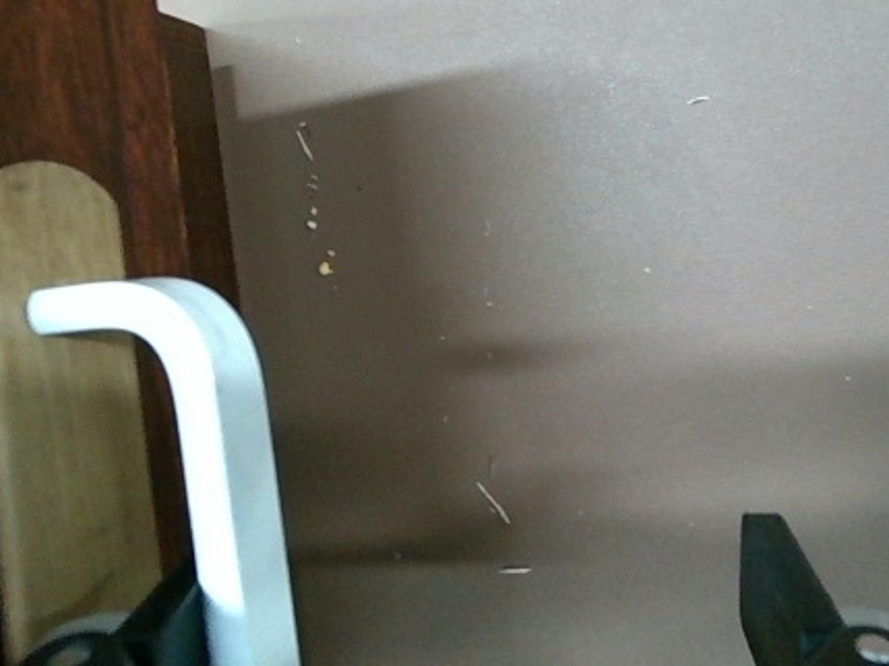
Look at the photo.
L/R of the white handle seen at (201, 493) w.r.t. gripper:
Left.
